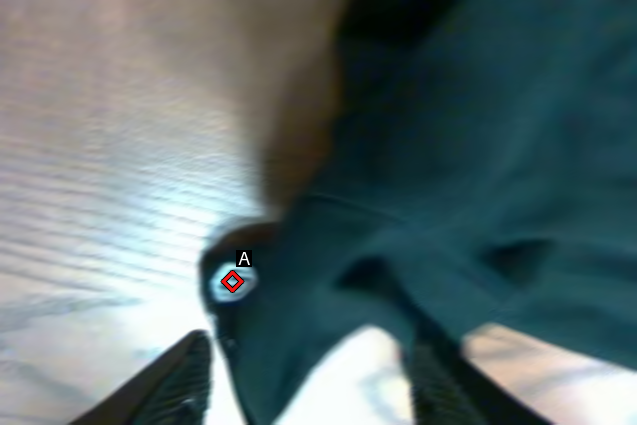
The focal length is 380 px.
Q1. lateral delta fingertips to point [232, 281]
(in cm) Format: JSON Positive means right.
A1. {"right_cm": -3.4}

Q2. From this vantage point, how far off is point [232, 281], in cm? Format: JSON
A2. {"value_cm": 18.7}

